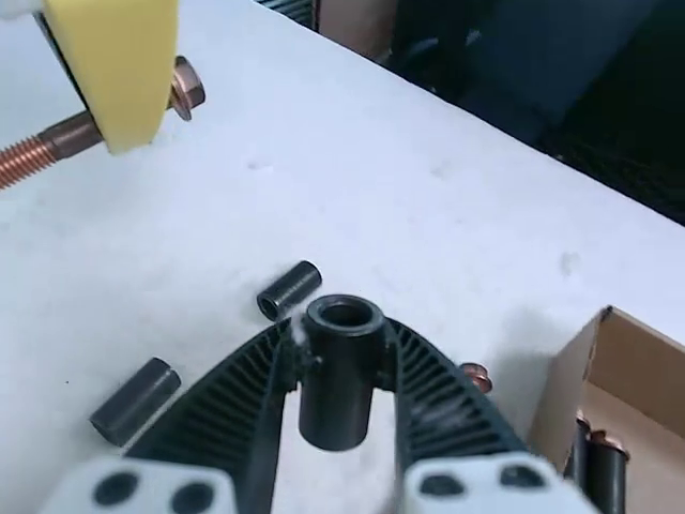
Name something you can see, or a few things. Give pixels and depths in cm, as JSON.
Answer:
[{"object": "black sleeve", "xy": [338, 386], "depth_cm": 11.3}]

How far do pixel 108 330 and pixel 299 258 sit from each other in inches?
4.18

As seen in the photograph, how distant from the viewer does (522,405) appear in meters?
0.253

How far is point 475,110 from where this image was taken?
1.566ft

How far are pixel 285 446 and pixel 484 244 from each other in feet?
0.633

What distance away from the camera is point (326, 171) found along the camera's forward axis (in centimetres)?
34.6

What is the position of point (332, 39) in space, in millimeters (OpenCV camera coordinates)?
(-48, -510, 1130)

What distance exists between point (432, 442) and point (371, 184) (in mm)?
277

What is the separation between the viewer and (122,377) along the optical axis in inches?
8.49

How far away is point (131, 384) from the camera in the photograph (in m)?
0.201

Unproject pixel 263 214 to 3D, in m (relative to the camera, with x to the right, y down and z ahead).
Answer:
(-0.056, -0.027, 0.303)

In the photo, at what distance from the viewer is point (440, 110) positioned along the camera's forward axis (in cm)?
43.9

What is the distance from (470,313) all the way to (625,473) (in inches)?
4.25

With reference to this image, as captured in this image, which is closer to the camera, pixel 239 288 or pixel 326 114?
pixel 239 288

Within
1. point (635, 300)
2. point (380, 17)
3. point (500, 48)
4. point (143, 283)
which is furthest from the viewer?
point (380, 17)

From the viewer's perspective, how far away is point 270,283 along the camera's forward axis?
26.8 cm

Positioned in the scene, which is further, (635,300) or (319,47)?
(319,47)

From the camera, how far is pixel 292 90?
0.410m
